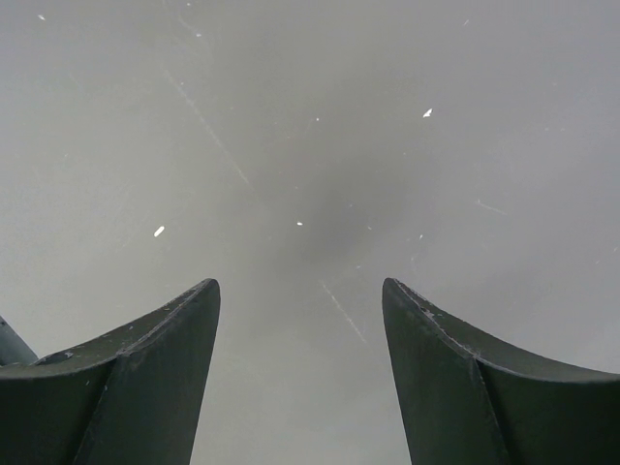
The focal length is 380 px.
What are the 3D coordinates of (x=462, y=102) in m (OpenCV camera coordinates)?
(0.097, -0.085, 0.239)

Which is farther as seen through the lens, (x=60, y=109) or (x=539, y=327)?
(x=539, y=327)

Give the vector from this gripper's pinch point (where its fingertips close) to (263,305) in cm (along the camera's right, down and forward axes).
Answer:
(-2.7, 2.6, 10.3)

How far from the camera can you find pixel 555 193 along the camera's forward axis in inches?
9.81

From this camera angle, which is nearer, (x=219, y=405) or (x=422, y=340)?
(x=422, y=340)

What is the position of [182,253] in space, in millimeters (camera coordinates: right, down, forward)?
(-82, 11, 245)

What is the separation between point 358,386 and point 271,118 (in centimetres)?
18.8

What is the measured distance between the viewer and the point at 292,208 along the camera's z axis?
0.244m

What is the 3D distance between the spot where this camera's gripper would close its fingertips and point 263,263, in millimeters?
102

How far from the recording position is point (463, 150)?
0.797 ft

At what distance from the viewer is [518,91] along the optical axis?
0.785 feet

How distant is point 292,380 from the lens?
26.0cm

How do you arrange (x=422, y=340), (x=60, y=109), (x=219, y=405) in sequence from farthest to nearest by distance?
(x=219, y=405)
(x=60, y=109)
(x=422, y=340)

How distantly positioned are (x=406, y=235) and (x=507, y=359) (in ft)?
0.580

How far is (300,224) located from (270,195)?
0.027m

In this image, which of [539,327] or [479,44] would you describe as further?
[539,327]

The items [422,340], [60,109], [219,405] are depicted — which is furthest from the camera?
[219,405]

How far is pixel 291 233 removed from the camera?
24.6cm

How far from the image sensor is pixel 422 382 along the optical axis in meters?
0.100

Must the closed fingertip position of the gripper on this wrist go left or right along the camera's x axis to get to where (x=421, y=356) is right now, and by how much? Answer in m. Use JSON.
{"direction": "right", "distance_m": 0.033}

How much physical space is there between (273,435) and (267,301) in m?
0.098

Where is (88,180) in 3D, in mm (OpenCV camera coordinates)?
(-139, -35, 236)

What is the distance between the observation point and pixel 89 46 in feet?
0.739

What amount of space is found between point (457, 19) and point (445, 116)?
2.30 inches

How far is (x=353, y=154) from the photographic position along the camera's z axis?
0.789 feet

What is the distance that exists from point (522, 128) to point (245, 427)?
274mm

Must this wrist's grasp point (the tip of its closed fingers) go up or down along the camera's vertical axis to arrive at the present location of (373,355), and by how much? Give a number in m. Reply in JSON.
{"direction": "down", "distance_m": 0.062}
